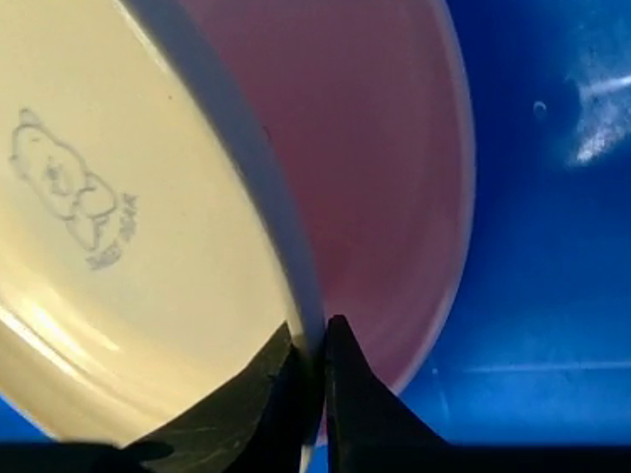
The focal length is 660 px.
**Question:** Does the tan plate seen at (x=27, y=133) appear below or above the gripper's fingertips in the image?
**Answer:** Above.

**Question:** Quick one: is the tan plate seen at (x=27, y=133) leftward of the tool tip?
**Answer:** Yes.

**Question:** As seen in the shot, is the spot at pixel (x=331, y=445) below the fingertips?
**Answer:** Yes.

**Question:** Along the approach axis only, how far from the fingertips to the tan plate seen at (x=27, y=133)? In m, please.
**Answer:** Approx. 0.049 meters.

